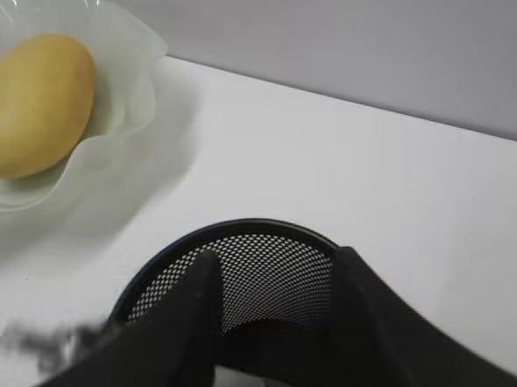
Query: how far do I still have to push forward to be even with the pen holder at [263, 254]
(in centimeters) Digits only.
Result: 3.9
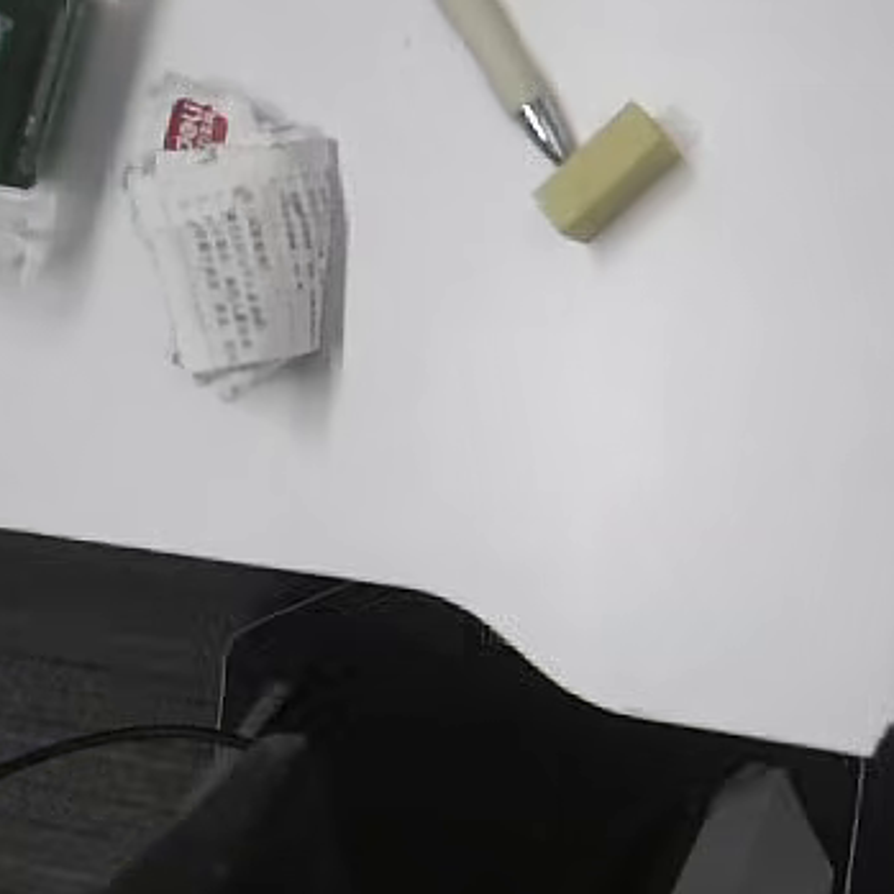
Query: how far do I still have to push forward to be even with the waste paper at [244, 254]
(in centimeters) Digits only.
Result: 20.3
